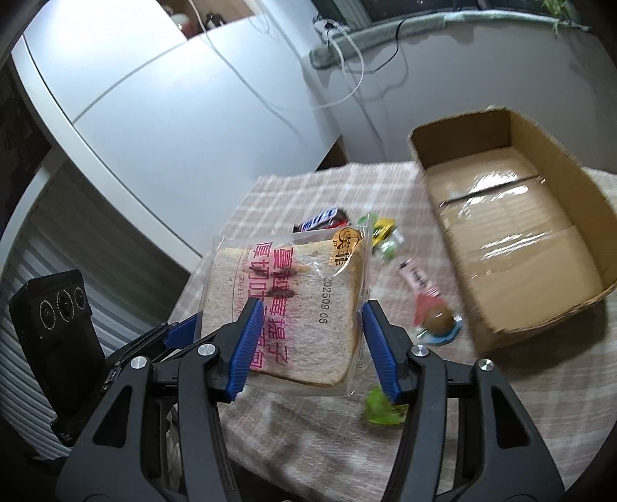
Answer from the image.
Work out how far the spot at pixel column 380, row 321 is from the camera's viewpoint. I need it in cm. 10.1 cm
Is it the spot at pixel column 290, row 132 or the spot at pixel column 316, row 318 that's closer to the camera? the spot at pixel column 316, row 318
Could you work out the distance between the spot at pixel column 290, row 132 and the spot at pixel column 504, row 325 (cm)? 63.4 cm
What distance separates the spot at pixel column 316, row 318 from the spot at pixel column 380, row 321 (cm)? 3.4 cm
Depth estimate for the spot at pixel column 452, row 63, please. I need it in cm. 38.8 cm
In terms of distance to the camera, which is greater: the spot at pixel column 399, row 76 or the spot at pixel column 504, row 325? the spot at pixel column 399, row 76
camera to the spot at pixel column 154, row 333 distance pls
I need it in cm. 16.1 cm
